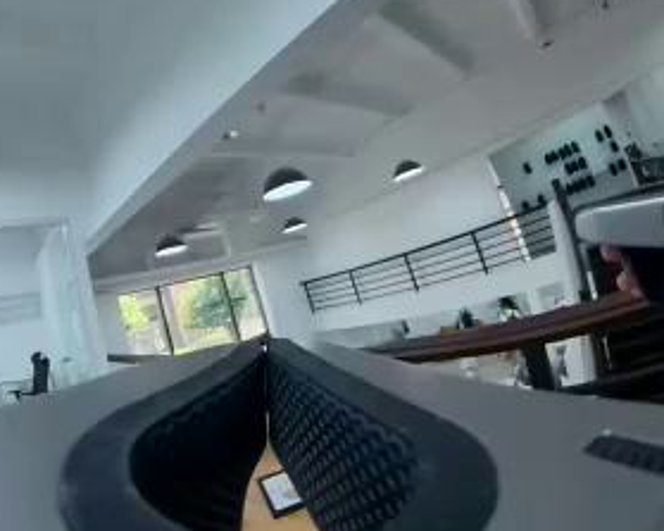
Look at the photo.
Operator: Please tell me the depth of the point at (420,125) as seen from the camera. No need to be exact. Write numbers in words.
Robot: Twenty-two feet
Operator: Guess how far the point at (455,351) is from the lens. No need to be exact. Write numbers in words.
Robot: Four feet
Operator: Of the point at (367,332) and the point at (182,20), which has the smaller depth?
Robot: The point at (182,20)
